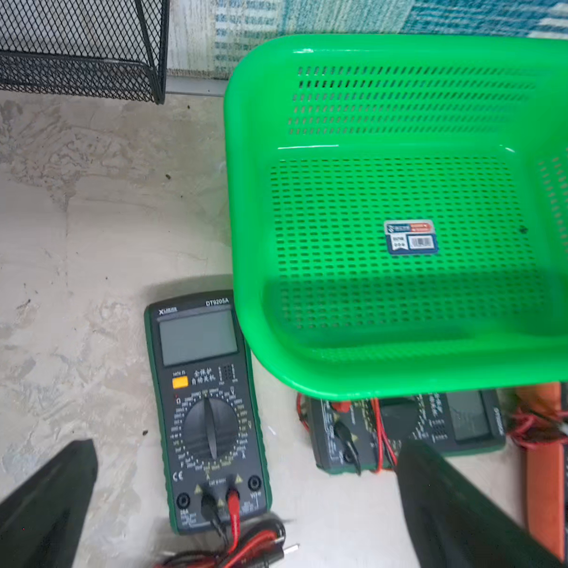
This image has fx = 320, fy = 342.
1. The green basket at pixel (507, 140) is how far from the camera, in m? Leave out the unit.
0.354
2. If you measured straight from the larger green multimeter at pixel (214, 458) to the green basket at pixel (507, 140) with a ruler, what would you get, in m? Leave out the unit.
0.432
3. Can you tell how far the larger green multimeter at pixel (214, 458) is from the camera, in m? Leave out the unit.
0.245
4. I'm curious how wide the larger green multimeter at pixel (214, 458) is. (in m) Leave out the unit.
0.077
